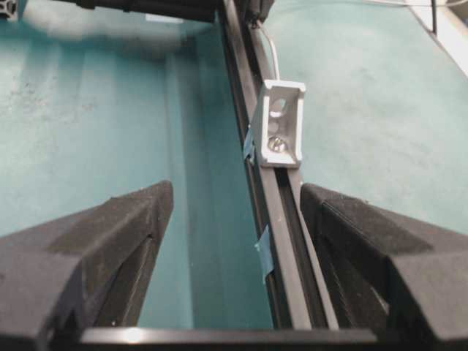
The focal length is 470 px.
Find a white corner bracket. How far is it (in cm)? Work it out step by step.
Location: (276, 123)
Endpoints: (275, 166), (280, 80)
Size in the image = sqrt((280 - 275)^2 + (166 - 80)^2) = 86 px
Physical size ≈ 3.8 cm
Distance from the camera = focal length * physical size / size in the image = 470 * 3.8 / 86 = 20.8 cm
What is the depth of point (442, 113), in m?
0.337
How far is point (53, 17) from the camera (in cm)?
32.9
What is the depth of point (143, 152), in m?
0.251
